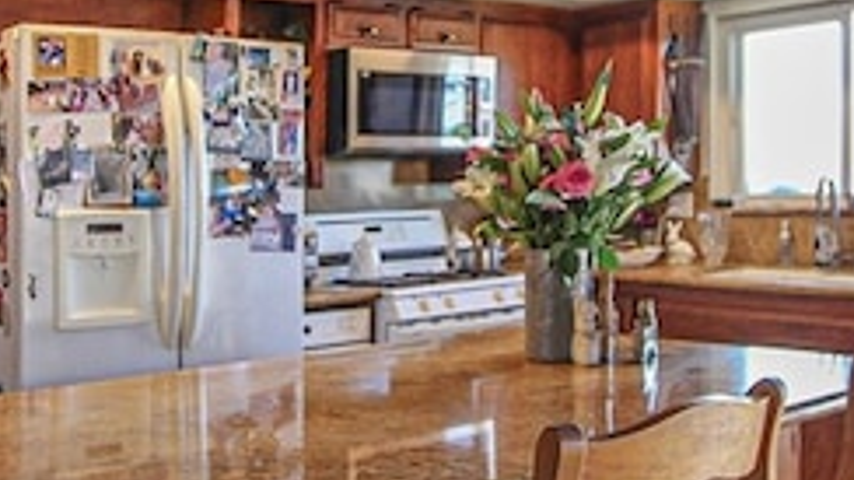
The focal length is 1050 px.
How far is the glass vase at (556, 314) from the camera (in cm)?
221.1
